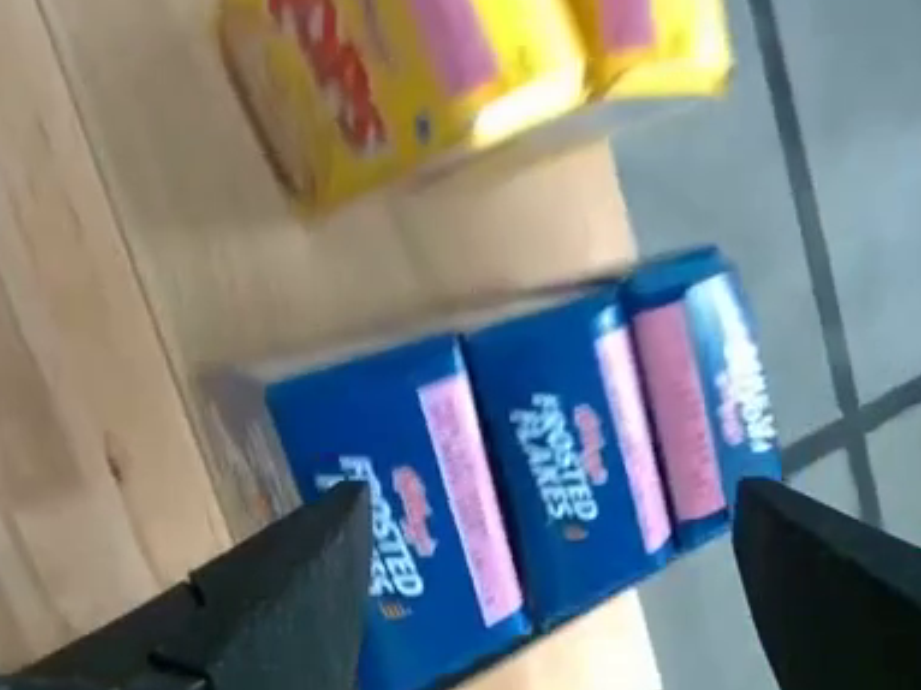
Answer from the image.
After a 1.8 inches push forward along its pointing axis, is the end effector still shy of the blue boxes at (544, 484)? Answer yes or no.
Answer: yes
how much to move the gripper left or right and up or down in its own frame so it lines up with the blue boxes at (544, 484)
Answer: right by 0.1 inches, down by 1.2 inches
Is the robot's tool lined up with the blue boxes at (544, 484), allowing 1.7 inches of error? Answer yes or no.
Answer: yes
